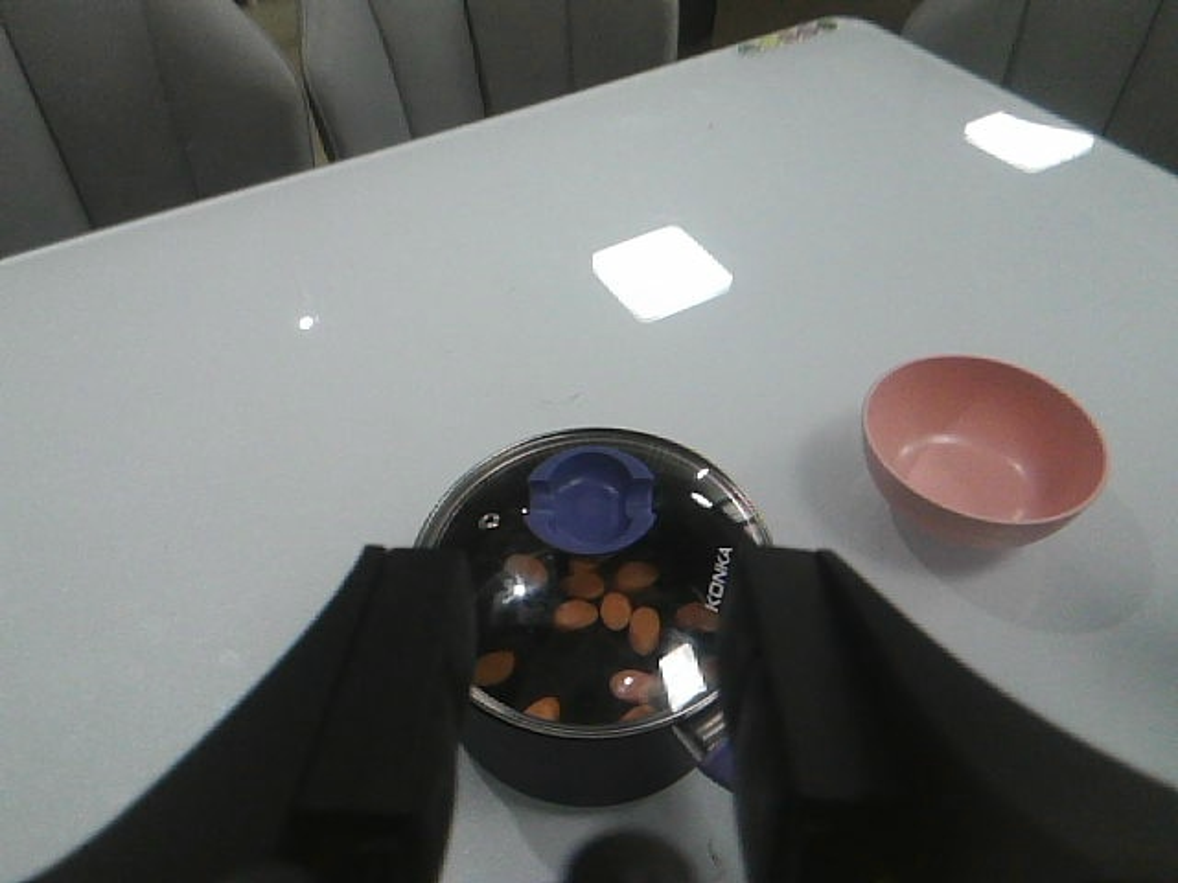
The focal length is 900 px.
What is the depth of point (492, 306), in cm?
70.6
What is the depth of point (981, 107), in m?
0.926
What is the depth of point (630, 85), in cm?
97.3
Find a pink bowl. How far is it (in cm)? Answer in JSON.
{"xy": [983, 451], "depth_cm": 56.9}
